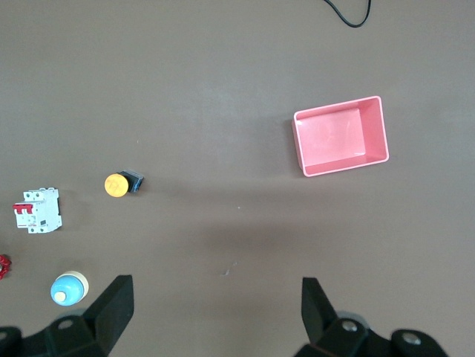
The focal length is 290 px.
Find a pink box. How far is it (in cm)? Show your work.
Location: (340, 137)
Opposite edges: (296, 145), (384, 128)
Apparent size = sqrt((384 - 296)^2 + (145 - 128)^2) = 90 px
Real size ≈ 15.1 cm
Depth = focal length * real size / apparent size = 290 * 15.1 / 90 = 48.7 cm
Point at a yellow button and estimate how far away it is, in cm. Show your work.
Location: (116, 185)
Opposite edges: (105, 185), (128, 185)
Apparent size = 128 - 105 = 23 px
Real size ≈ 3.8 cm
Depth = focal length * real size / apparent size = 290 * 3.8 / 23 = 47.9 cm
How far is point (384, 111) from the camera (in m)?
0.535
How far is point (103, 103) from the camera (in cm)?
53.6
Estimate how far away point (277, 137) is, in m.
0.543
